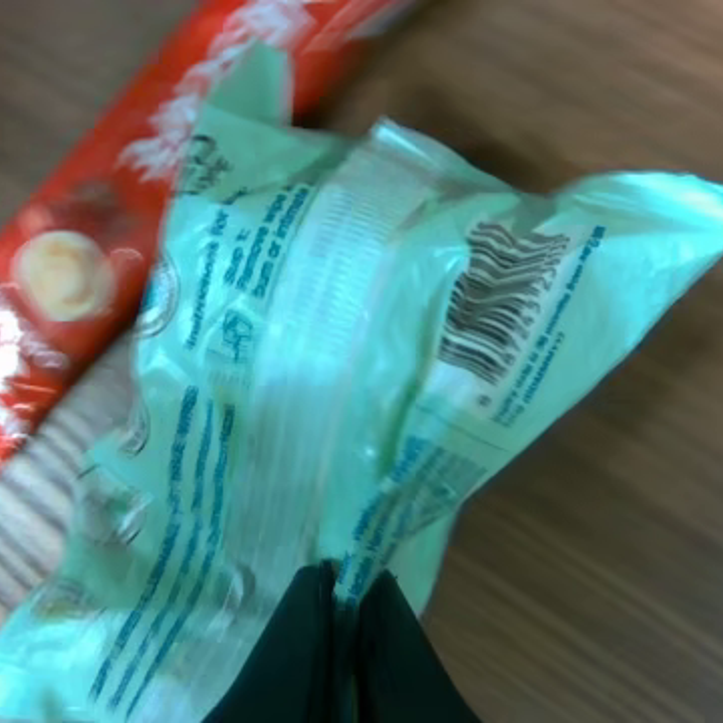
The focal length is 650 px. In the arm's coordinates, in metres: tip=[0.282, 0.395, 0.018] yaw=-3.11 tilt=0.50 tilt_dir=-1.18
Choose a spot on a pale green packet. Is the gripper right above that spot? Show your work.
Pale green packet: pixel (398, 304)
Where the gripper would land: (373, 550)
Gap right in the picture ≈ 0.008 m
Gap up in the picture ≈ 0.043 m
Picture right, in the arm's axes = (cos(yaw), sin(yaw)) = (cos(-3.11), sin(-3.11)) = (-1.000, -0.032)
Picture up, in the arm's axes = (-sin(yaw), cos(yaw)) = (0.032, -1.000)
Move = gap right · picture right + gap up · picture up = 0.008 · (-1.000, -0.032) + 0.043 · (0.032, -1.000) = (-0.007, -0.043) m
Target = tip + move = (0.282, 0.395) + (-0.007, -0.043) = (0.275, 0.352) m
Distance to move = √((-0.007)² + (-0.043)²) = 0.044 m
Lined up (within 0.02 m)? 0.044 ≥ 0.02, so no
